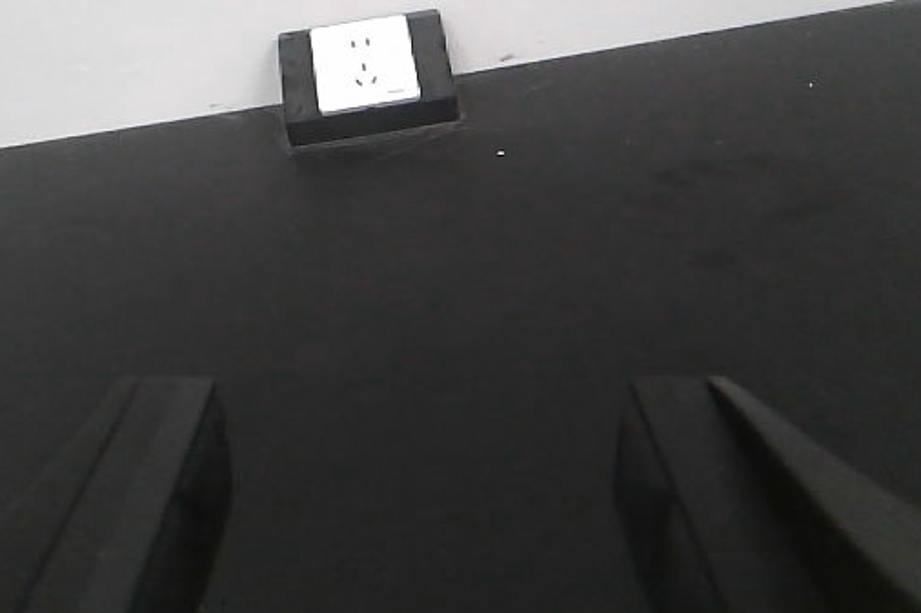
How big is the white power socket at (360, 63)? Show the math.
Real size ≈ 8.2 cm
Edges: (316, 71), (411, 56)
Apparent size = √((411 - 316)² + (71 - 56)²) = 96 px
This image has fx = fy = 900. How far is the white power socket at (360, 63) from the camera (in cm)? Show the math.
Distance from the camera = focal length × real size / apparent size = 900 × 8.2 / 96 = 76.9 cm
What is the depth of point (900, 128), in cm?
66.0
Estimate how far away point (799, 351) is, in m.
0.49
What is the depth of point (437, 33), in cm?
77.3
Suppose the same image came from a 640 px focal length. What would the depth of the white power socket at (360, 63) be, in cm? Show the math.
Distance from the camera = focal length × real size / apparent size = 640 × 8.2 / 96 = 54.7 cm
